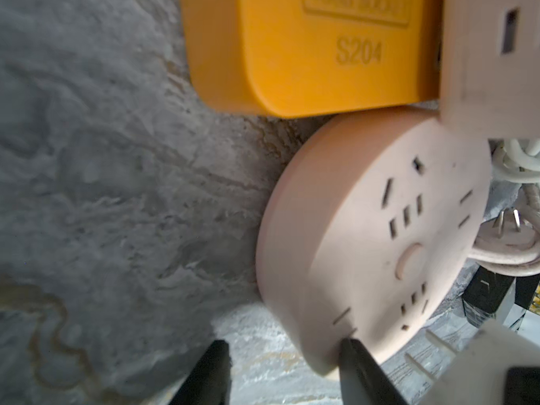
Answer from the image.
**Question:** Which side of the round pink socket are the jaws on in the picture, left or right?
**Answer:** left

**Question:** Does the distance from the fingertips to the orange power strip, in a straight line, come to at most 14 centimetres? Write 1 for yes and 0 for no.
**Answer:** 1

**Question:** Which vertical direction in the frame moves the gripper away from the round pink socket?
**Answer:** down

